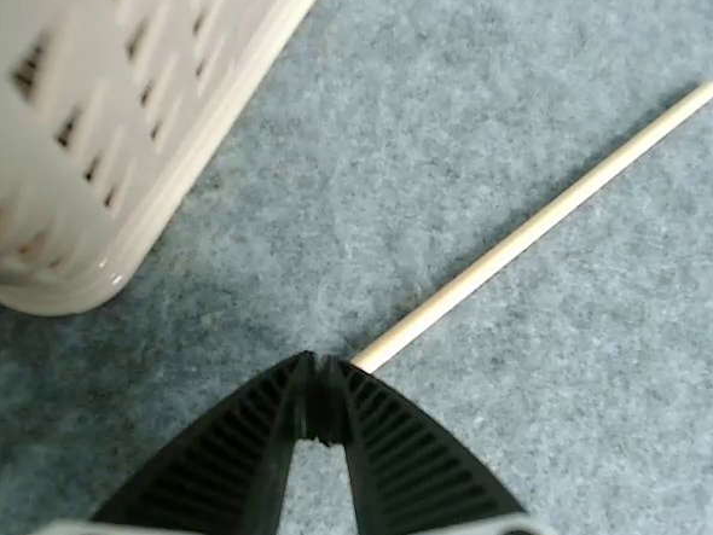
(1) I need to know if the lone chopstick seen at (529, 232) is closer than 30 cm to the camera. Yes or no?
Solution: yes
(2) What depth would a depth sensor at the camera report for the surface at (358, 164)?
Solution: Maybe 15.0 cm.
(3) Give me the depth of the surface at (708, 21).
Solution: The surface at (708, 21) sits about 19.1 cm away.
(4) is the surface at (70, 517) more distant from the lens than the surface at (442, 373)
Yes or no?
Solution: no
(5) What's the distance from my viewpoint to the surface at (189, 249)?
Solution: Approximately 13.5 cm.
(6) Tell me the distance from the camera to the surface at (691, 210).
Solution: 17.5 cm from the camera.
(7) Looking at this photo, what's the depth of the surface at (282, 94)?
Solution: 14.8 cm from the camera.
